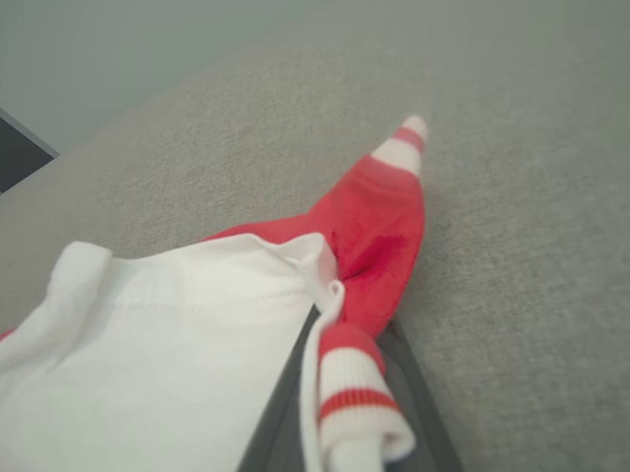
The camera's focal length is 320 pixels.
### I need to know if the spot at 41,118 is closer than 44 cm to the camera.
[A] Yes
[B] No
B

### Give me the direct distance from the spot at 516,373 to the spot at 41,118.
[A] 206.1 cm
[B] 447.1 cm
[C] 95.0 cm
C

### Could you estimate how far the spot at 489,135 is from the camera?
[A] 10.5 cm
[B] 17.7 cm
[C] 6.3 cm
A

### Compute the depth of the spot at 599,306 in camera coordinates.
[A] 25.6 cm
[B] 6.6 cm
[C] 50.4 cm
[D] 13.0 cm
B

